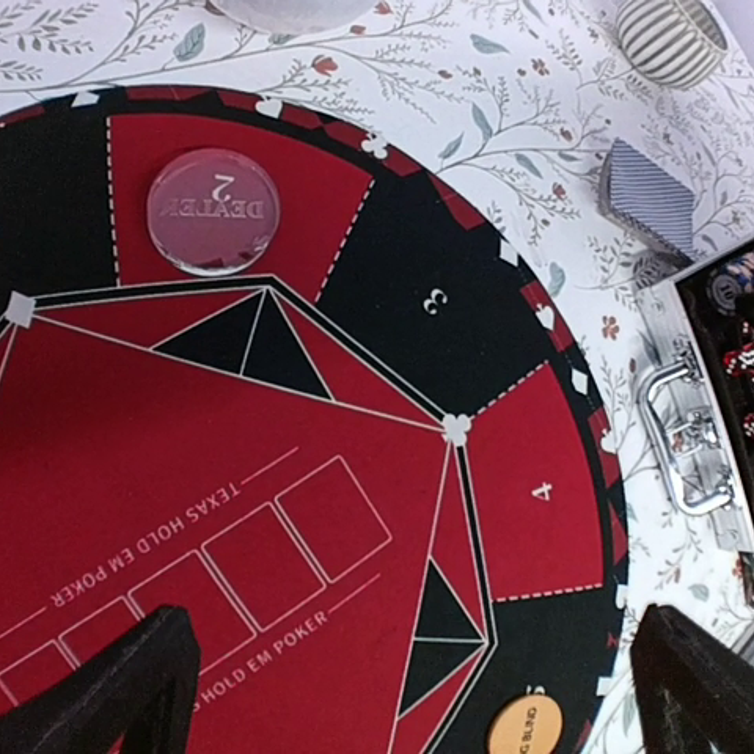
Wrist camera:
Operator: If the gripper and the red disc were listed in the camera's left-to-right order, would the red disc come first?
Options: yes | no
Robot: yes
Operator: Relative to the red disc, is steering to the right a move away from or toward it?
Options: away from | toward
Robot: away from
